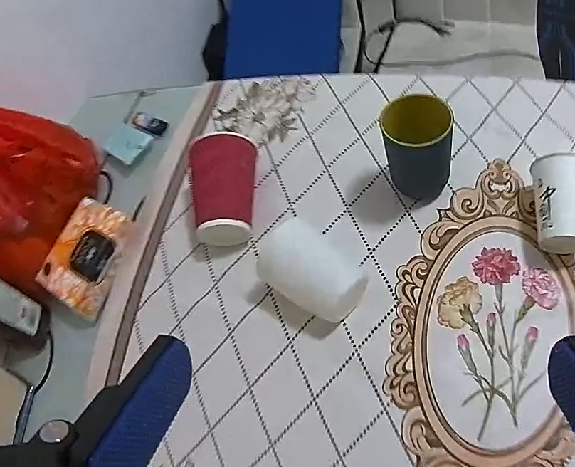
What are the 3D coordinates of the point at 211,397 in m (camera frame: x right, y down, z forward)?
(-0.084, 0.170, 0.433)

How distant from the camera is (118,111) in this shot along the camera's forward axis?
0.73 m

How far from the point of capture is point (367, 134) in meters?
0.54

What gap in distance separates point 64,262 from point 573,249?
59.2 centimetres

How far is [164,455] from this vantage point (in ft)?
1.36

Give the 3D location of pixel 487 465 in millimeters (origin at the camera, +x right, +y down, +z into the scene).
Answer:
(168, 212, 322)

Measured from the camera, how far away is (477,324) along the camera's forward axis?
0.39 m

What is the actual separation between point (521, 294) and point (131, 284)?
17.79 inches

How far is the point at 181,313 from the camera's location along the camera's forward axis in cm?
49.1

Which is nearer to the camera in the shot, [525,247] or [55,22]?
[525,247]

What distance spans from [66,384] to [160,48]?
80.4 cm

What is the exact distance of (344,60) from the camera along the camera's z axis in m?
1.06

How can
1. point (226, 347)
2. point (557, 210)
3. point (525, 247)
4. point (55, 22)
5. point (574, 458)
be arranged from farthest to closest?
point (55, 22) → point (226, 347) → point (525, 247) → point (557, 210) → point (574, 458)

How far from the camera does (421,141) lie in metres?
0.43

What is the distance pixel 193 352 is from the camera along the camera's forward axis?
464 millimetres

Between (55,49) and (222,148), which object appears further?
(55,49)

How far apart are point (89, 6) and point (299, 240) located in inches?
27.50

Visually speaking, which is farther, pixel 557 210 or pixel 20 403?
pixel 20 403

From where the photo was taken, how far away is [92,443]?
3.03 inches

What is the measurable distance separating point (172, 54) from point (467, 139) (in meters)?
0.82

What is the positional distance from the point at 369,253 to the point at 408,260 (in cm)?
4.2

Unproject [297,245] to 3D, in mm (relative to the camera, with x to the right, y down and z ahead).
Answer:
(9, 12, 407)

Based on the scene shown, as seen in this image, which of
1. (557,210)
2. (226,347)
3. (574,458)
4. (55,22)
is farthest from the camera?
(55,22)
